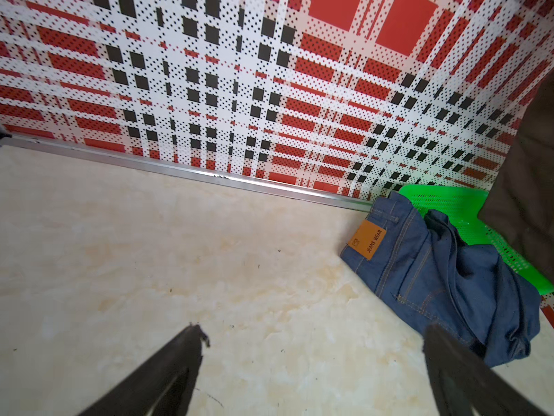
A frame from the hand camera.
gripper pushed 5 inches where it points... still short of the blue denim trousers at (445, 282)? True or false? True
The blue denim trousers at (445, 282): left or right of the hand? right
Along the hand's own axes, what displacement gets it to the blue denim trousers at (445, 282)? 8.5 inches to the right; 7.3 inches down; 8.7 inches forward
